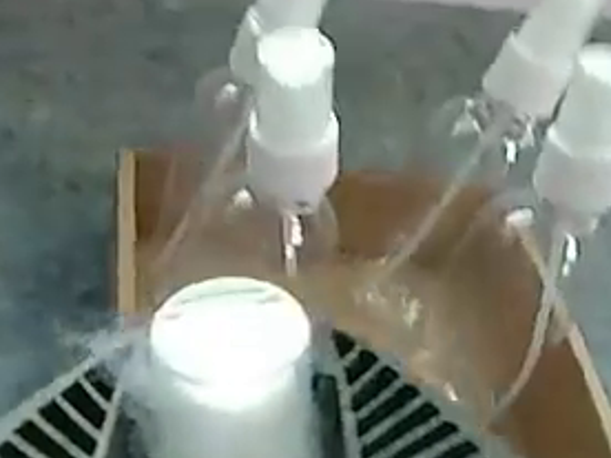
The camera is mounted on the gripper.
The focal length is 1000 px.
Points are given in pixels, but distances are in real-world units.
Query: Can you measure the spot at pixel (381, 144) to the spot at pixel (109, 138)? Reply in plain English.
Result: Close to 14.8 cm.
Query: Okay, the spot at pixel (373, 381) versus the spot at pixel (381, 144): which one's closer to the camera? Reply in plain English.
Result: Closer: the spot at pixel (373, 381)
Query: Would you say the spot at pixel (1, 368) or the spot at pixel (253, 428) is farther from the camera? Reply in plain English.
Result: The spot at pixel (1, 368), I'd say.
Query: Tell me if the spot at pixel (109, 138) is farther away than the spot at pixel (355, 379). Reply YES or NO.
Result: YES
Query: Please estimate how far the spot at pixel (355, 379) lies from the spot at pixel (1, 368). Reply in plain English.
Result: My estimate is 26.1 cm.
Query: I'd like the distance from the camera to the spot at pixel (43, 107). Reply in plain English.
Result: Roughly 47.5 cm.
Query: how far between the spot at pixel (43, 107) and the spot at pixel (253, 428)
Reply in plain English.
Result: approx 38.3 cm
